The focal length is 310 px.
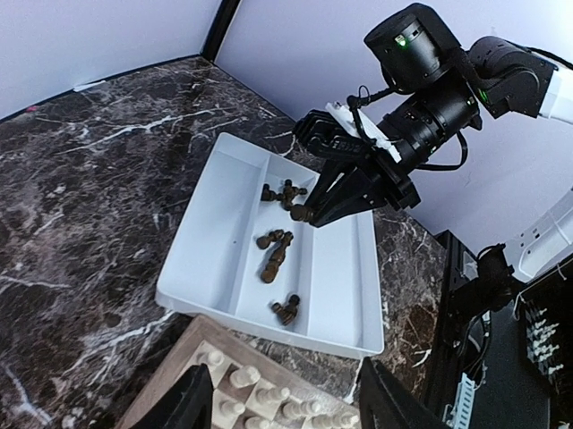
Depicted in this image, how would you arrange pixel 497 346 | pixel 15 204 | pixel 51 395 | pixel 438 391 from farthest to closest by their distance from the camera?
pixel 497 346
pixel 438 391
pixel 15 204
pixel 51 395

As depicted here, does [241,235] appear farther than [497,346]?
No

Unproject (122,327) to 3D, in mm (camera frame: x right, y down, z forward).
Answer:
(-150, 107, 255)

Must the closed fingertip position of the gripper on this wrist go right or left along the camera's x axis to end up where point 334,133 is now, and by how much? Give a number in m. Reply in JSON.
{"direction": "right", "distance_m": 0.036}

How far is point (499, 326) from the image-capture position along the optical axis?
0.520 metres

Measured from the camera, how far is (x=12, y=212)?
25.6 cm

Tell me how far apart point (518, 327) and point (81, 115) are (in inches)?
39.34

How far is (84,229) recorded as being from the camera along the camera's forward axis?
29.3cm

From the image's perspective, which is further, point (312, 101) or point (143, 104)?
point (312, 101)

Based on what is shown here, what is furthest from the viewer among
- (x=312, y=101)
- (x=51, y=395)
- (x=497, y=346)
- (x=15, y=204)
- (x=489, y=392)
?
(x=312, y=101)

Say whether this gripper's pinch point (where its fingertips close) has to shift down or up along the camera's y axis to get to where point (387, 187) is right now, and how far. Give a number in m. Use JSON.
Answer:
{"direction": "up", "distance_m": 0.080}

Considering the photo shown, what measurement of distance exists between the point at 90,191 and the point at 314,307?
308 mm

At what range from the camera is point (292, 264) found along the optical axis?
0.389 m

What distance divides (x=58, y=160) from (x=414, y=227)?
62.9 centimetres

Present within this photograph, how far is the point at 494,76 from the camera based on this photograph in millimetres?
199

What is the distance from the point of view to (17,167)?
0.934ft

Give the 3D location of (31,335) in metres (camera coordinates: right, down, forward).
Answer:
(-0.228, 0.111, 0.204)

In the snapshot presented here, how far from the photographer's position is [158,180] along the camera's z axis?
37.9 centimetres

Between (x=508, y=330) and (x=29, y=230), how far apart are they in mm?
880

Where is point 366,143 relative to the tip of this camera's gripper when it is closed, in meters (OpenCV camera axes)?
(0.064, -0.109, 0.130)

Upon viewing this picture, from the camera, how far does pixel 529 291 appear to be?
0.634 m

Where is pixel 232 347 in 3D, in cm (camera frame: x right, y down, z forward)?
(-4.4, 12.4, 27.1)

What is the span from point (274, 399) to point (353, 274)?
224mm

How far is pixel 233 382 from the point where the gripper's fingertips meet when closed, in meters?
0.186

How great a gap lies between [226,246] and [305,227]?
0.122 m

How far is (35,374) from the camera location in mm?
187

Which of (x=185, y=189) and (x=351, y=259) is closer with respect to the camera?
(x=185, y=189)
